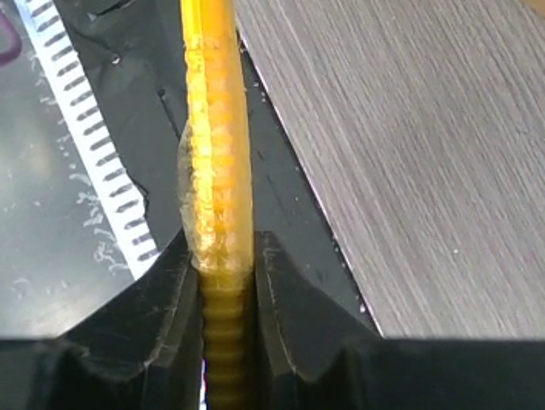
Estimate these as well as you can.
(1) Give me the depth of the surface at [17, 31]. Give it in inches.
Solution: 15.2 inches
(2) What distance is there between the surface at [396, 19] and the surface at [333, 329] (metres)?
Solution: 0.285 metres
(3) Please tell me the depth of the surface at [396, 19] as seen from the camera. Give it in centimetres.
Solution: 33.3 centimetres
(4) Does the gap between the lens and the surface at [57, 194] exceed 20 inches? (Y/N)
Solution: N
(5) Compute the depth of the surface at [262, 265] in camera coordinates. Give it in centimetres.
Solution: 10.7 centimetres
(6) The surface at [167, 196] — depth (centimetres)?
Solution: 37.4 centimetres
